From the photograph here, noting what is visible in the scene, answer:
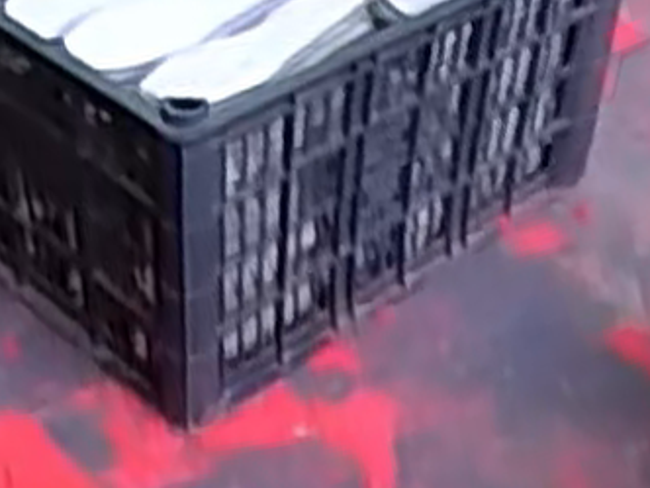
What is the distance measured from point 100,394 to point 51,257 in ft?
0.399

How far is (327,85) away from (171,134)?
13.3 cm

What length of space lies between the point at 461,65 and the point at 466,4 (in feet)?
0.190

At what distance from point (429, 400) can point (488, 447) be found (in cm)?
6.5

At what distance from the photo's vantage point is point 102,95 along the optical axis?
102.9cm

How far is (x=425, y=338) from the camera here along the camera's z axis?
121.7 cm

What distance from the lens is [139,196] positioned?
3.480 feet

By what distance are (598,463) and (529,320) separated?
0.163 m

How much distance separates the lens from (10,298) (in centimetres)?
125.2

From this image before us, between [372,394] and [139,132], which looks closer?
[139,132]

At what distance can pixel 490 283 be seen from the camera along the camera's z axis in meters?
1.258

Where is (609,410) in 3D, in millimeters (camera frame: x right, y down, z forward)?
(218, 127, 1153)

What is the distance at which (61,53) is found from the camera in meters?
1.041

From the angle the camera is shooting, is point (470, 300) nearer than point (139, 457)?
No

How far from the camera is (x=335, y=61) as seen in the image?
3.382 feet

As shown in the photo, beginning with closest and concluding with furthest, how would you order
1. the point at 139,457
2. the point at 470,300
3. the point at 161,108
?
the point at 161,108, the point at 139,457, the point at 470,300

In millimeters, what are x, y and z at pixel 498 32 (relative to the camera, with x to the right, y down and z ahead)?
(131, -159, 1140)

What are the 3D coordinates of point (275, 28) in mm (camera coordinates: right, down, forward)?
(-36, -156, 1098)

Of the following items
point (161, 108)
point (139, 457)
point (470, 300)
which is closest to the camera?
point (161, 108)

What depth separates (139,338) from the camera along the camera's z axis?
44.67 inches

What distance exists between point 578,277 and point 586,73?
0.175 metres

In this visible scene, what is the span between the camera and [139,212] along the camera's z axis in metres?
1.065
